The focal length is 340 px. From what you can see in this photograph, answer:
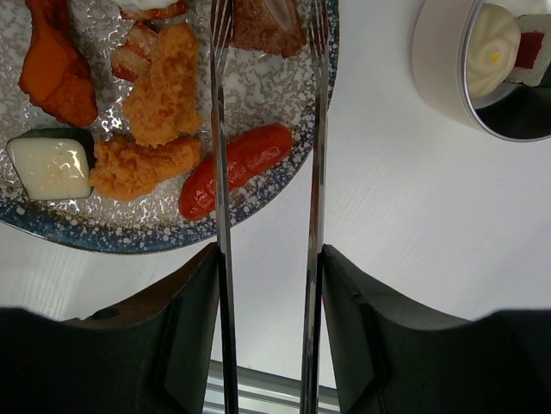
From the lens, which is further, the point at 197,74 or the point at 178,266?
the point at 178,266

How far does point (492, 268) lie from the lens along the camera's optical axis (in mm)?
344

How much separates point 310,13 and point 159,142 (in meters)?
0.119

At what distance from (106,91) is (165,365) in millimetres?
193

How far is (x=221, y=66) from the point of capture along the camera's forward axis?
21.3 centimetres

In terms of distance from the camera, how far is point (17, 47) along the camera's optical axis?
0.193m

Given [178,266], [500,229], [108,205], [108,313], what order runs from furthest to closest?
[500,229]
[178,266]
[108,205]
[108,313]

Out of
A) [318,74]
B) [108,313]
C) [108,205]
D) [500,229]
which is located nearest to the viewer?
[108,313]

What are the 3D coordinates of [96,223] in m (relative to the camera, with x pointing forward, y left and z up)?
(0.245, 0.132, -0.010)

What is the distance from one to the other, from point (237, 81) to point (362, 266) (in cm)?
19.9

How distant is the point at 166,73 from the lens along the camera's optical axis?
18.2 centimetres

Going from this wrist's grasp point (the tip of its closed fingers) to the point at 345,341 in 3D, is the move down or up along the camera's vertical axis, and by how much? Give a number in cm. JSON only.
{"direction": "down", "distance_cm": 2.0}

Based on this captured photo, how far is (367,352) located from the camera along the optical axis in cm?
7.7

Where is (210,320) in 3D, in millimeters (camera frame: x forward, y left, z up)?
(122, 24, -40)

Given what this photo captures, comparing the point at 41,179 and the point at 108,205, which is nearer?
the point at 41,179

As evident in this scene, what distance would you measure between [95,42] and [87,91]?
0.034 meters

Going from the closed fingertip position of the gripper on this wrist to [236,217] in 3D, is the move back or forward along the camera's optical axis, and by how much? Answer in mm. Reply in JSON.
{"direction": "forward", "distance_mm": 103}

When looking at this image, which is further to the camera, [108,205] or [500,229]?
[500,229]

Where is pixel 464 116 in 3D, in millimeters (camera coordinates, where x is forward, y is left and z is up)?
(206, -116, 58)

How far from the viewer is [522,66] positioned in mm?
218

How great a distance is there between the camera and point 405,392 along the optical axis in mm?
62

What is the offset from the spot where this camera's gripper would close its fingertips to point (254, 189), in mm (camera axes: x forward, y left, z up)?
(99, 15, 35)

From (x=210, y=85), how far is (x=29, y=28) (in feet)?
0.342

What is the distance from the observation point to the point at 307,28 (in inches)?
8.05

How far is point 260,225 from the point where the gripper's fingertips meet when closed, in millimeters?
131

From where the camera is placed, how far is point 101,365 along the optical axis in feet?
0.169

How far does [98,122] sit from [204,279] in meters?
0.162
